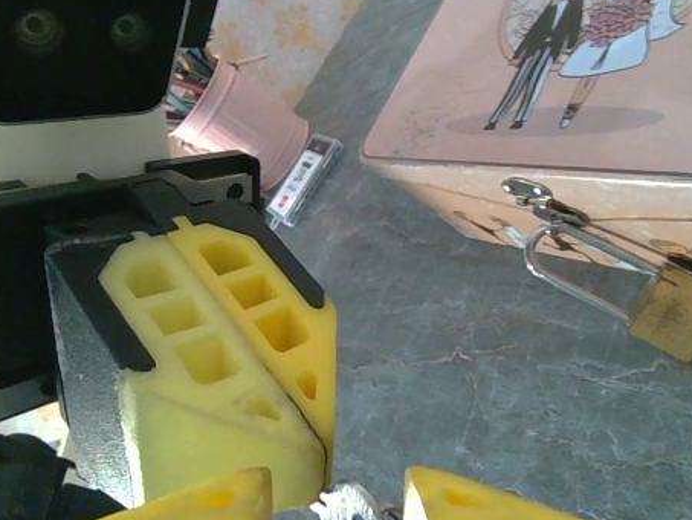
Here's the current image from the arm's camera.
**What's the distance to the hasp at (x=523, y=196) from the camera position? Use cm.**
Somewhere near 23.0 centimetres.

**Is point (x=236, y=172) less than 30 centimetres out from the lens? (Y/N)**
Y

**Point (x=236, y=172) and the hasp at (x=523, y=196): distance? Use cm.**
About 11.2 centimetres.

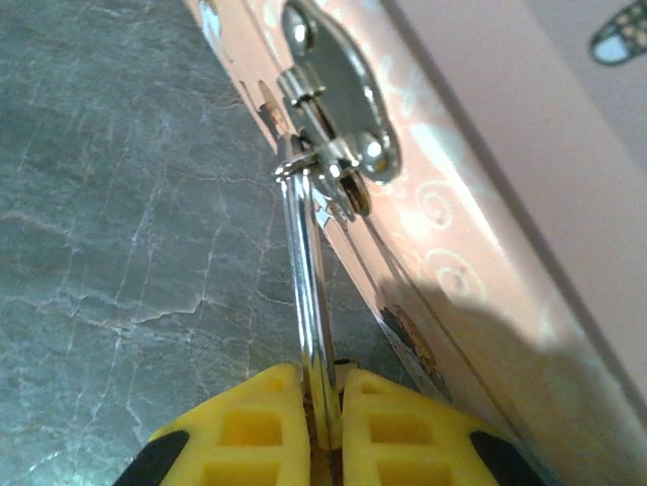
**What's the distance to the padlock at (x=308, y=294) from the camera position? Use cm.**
Somewhere near 7.5 centimetres.

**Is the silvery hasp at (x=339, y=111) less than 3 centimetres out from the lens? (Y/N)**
N

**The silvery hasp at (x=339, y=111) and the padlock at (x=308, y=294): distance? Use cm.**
About 3.4 centimetres.

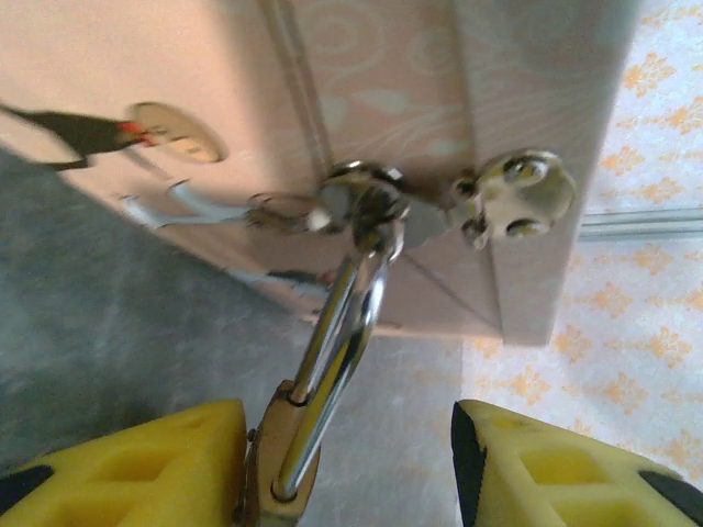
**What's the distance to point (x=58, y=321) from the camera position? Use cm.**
Somewhere near 7.5 centimetres.

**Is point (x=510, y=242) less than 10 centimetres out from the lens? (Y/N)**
Y

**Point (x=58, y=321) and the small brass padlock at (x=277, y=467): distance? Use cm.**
About 4.7 centimetres.

